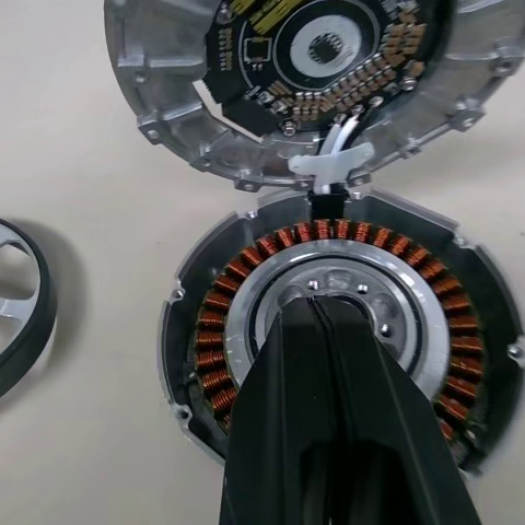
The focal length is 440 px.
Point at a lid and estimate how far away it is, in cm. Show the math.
Position in the image: (238, 84)
Opposite edges: (125, 95), (489, 95)
Apparent span = 489 - 125 = 364 px
Actual span ≈ 9.0 cm
Distance from the camera = focal length × actual span / apparent span = 440 × 9.0 / 364 = 10.9 cm
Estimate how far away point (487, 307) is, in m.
0.116
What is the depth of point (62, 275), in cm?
16.8
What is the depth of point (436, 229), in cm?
12.8
